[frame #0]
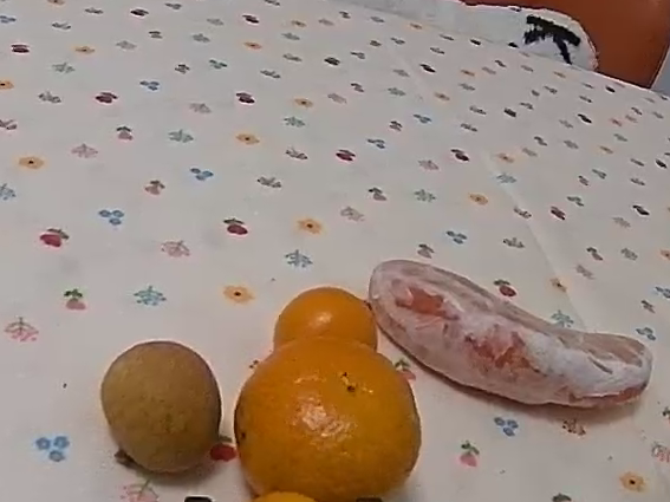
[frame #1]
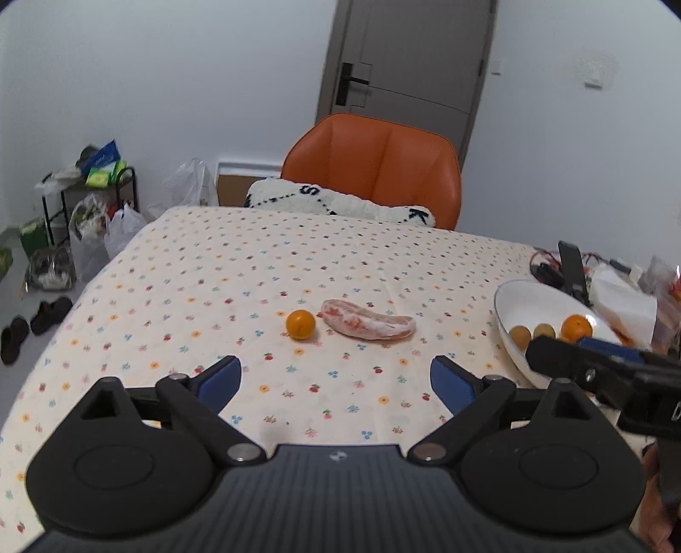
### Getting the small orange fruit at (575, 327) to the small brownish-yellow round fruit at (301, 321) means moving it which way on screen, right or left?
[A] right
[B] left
B

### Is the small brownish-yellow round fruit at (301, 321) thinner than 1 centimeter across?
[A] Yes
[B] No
B

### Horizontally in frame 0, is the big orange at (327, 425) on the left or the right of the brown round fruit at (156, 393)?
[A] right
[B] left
A

